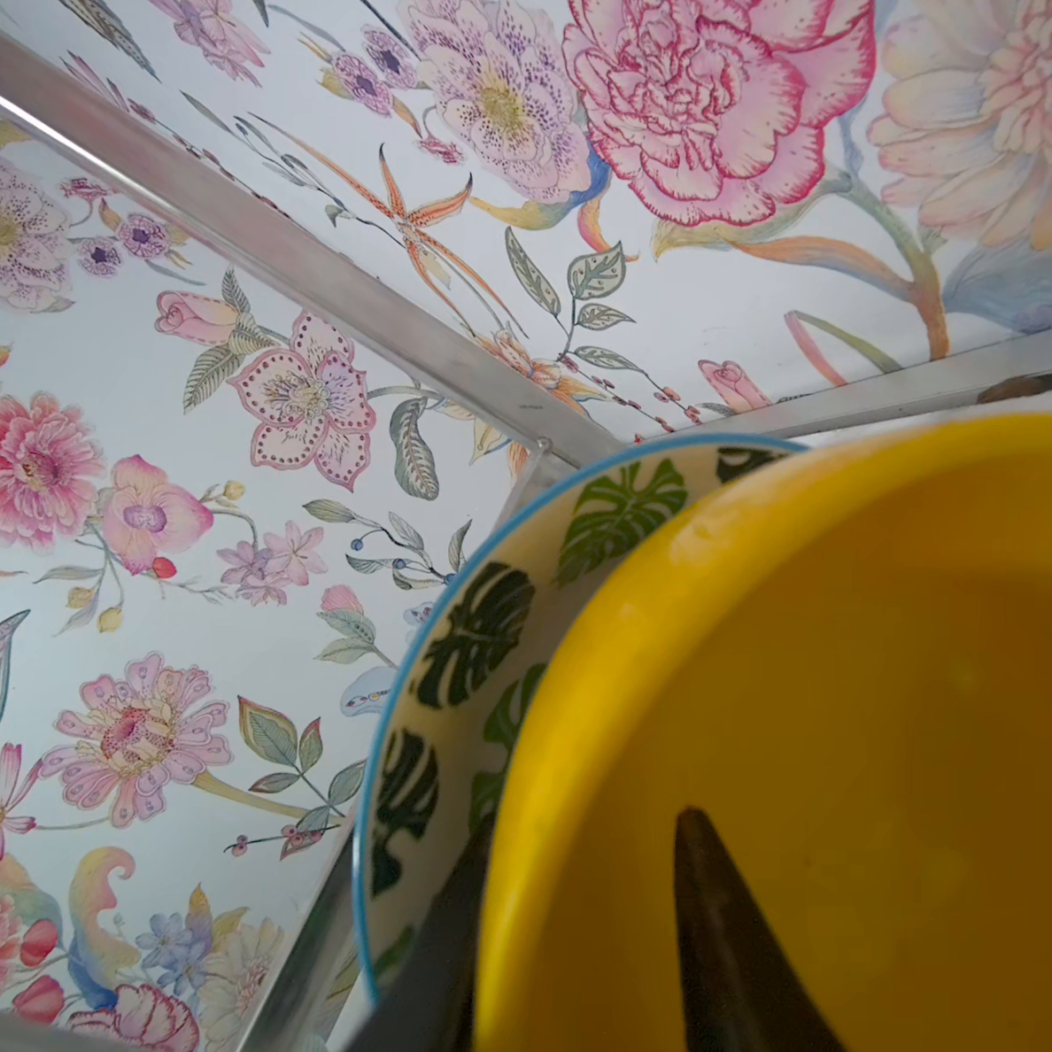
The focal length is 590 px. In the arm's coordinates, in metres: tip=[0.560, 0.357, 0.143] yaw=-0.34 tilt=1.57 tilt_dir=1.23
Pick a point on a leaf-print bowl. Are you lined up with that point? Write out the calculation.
Leaf-print bowl: at (470, 673)
Going straight down, the gripper lands at: (580, 843)
Gap right in the picture ≈ 0.007 m (as if seen from straight overhead; perspective puts the point's pixel left of the landing spot)
Gap up in the picture ≈ 0.012 m
Picture right, in the arm's axes = (cos(yaw), sin(yaw)) = (cos(-0.34), sin(-0.34)) = (0.943, -0.333)
Picture up, in the arm's axes = (-sin(yaw), cos(yaw)) = (0.333, 0.943)
Move = gap right · picture right + gap up · picture up = 0.007 · (0.943, -0.333) + 0.012 · (0.333, 0.943) = (0.011, 0.009) m
Goal = tip + move = (0.560, 0.357) + (0.011, 0.009) = (0.571, 0.366) m
Length of the move = √(0.011² + 0.009²) = 0.014 m
Lined up (within 0.02 m)? 0.014 < 0.02, so yes
